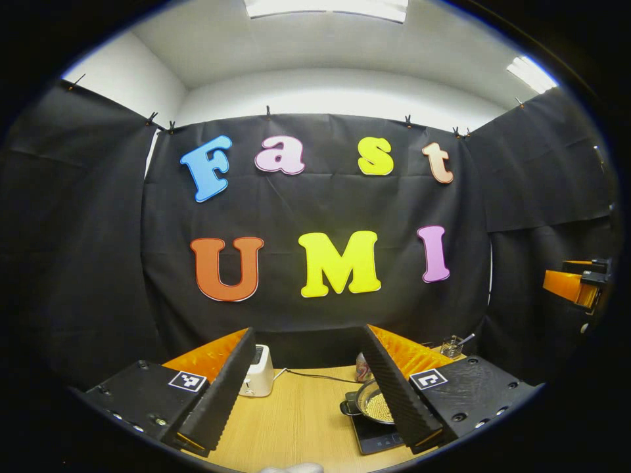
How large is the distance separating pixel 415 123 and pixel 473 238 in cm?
89.1

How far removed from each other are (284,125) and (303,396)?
1.251 m

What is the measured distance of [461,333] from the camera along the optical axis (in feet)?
2.406

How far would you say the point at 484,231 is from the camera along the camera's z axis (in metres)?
0.809

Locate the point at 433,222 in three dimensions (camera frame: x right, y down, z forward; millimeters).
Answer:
(551, -77, 873)

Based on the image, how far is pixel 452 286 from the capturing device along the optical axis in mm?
815

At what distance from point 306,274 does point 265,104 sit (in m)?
1.188

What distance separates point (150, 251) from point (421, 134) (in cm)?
152.4

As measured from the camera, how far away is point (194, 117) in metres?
1.010

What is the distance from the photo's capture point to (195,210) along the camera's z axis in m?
0.755

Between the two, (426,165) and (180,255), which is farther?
(426,165)

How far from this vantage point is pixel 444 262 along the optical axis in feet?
2.764

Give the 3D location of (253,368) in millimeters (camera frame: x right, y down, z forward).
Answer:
(-178, 433, 478)

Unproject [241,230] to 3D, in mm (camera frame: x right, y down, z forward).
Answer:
(-286, -28, 780)

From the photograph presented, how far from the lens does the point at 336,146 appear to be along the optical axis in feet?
2.879

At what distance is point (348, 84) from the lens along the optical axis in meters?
1.190

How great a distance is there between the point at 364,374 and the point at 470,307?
63.0 centimetres

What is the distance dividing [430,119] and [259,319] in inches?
65.84

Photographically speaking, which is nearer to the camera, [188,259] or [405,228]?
[188,259]

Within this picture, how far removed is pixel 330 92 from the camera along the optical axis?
1131 mm

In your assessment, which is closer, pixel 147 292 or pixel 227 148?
pixel 147 292
